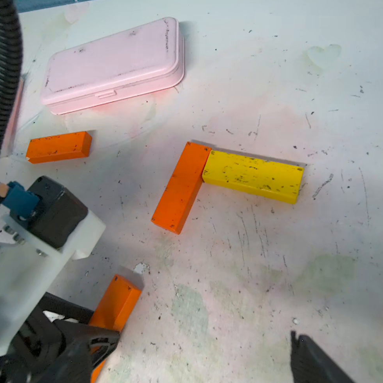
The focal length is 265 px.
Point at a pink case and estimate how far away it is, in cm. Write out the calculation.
Position in the image: (114, 64)
Endpoints: (102, 37), (122, 99)
Apparent span = sqrt((122 - 102)^2 + (99 - 37)^2) = 65 px
True span ≈ 9.0 cm
Depth = focal length * true span / apparent span = 265 * 9.0 / 65 = 36.7 cm
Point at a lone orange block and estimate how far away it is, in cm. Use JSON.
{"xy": [58, 148], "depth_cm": 34.3}
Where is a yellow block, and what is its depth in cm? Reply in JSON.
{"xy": [252, 174], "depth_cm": 24.9}
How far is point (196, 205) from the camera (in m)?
0.271
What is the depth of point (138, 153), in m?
0.319
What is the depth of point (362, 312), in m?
0.199
